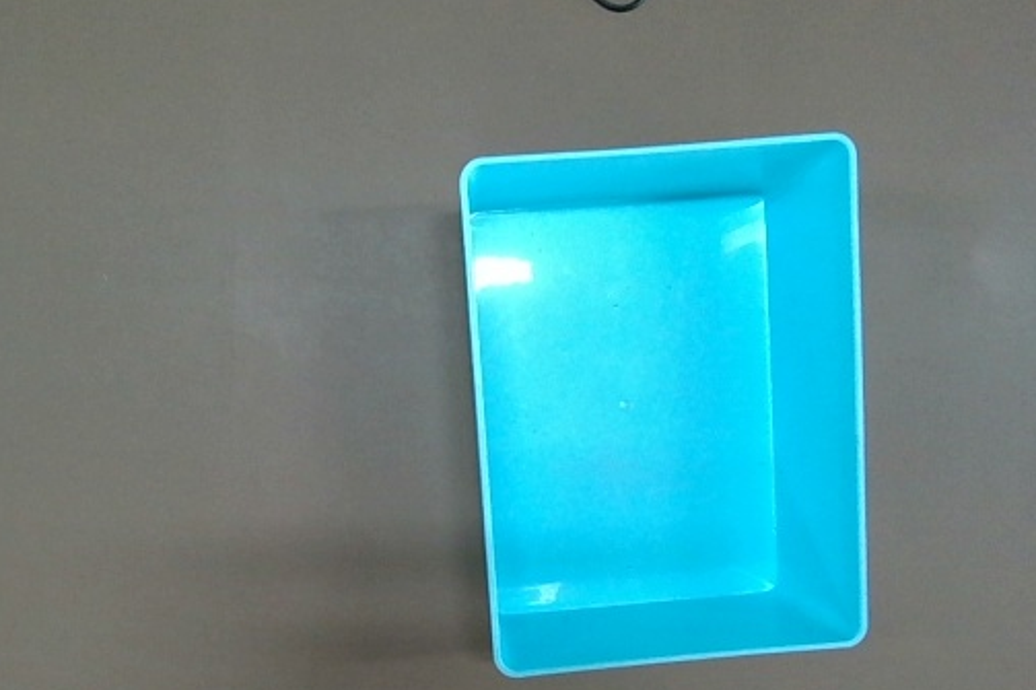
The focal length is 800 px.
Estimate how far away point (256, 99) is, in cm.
56.4
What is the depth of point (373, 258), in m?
0.576
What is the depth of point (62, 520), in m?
0.588
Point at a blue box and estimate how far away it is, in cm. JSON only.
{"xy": [664, 291], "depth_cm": 58.4}
